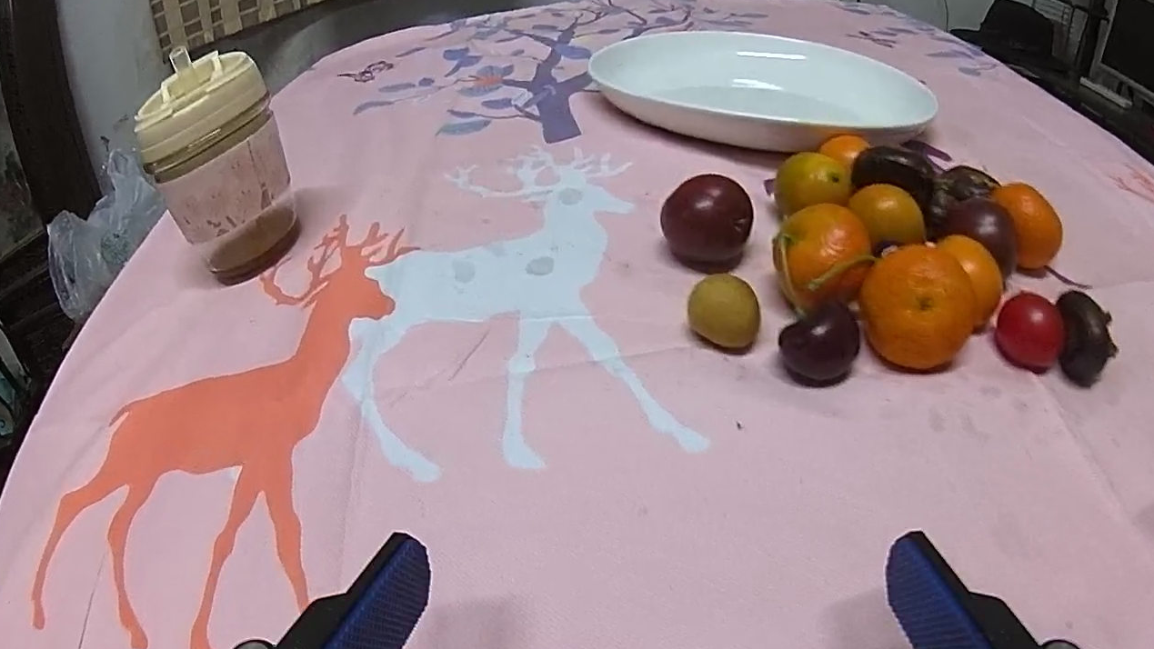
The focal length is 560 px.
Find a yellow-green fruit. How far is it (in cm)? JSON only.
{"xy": [723, 312], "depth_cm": 19.3}
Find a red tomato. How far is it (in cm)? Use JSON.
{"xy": [1029, 329], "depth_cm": 18.4}
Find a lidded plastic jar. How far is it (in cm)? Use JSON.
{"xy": [214, 172], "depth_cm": 20.2}
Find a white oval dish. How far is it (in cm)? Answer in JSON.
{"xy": [761, 91], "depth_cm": 39.4}
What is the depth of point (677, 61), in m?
0.420
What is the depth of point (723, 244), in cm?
22.6
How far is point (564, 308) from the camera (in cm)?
22.1
